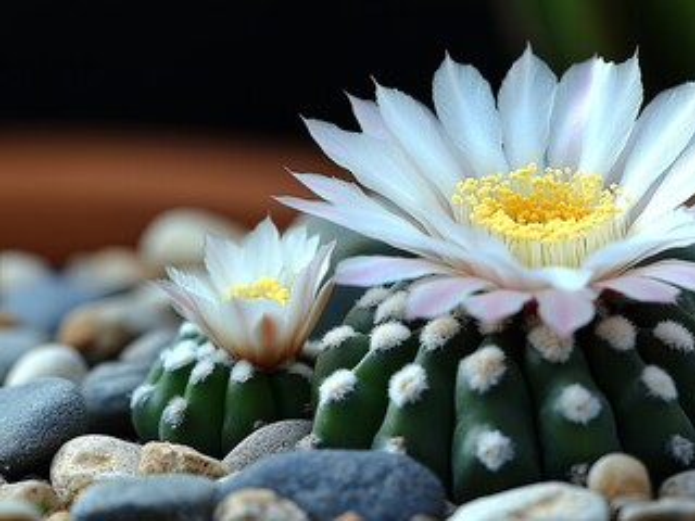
what is distance of the yellow center at [544, 213] to the camera
Use cm. A rough figure will do.
Answer: 41 cm
